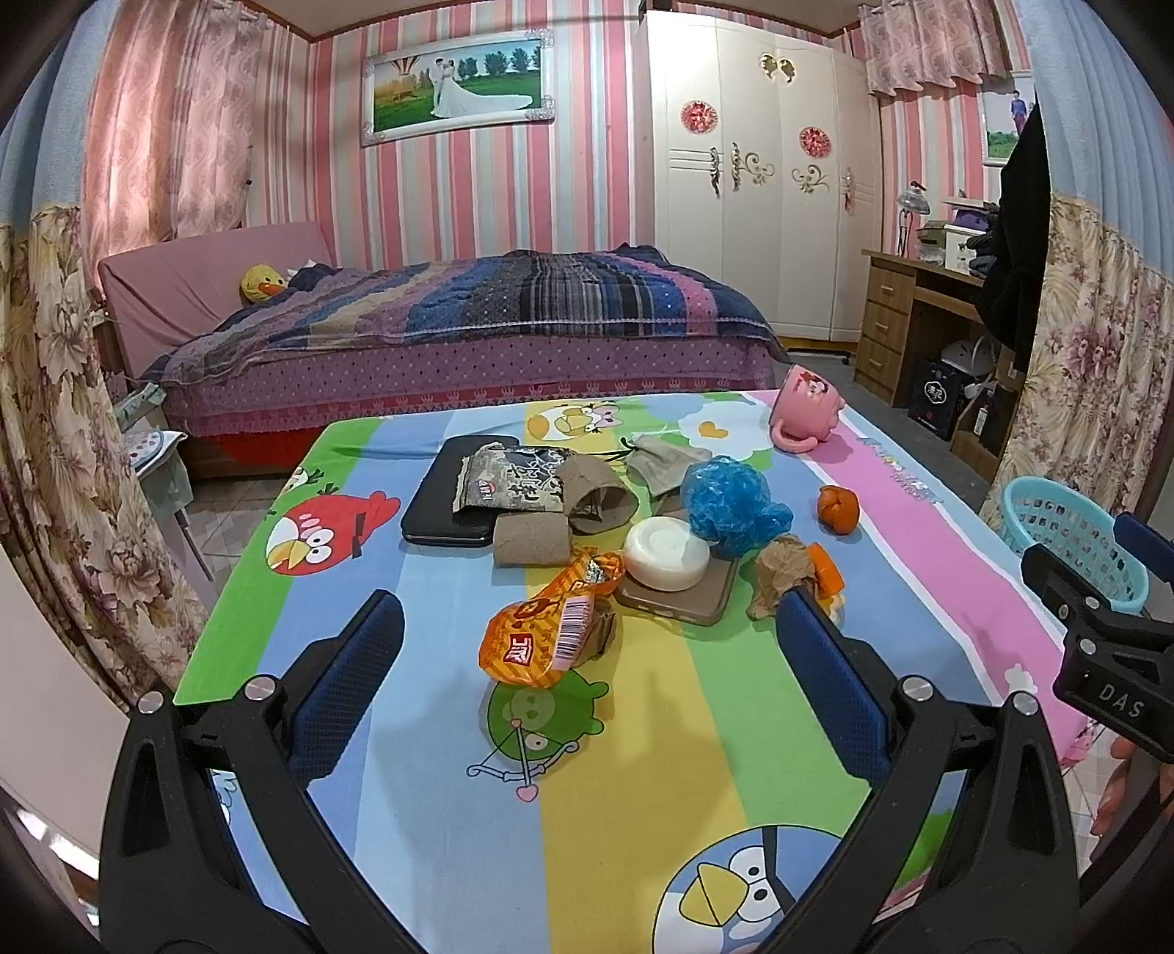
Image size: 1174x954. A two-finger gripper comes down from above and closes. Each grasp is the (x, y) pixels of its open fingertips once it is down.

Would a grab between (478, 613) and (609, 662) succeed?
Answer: Yes

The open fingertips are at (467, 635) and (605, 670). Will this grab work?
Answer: Yes

